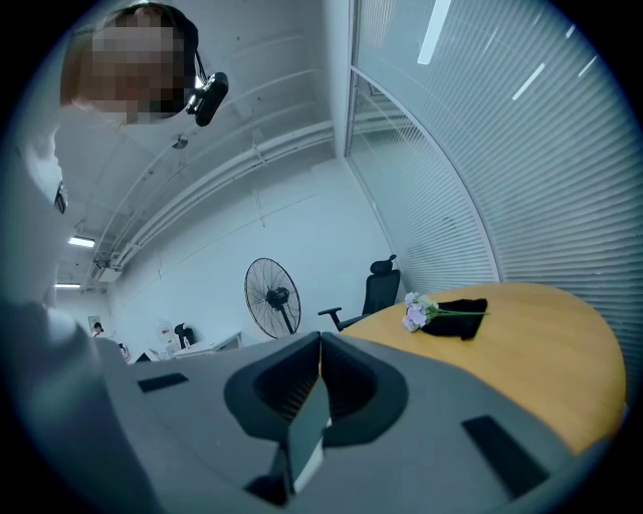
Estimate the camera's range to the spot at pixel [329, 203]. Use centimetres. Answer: 198.6 cm
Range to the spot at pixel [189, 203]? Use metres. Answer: 1.735 m
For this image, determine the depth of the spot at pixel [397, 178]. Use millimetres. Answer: 1032 mm
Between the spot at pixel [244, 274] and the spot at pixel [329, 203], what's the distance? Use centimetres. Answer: 152.5 cm
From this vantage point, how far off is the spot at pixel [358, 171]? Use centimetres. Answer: 172.0 cm
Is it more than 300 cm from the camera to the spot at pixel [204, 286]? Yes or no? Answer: no
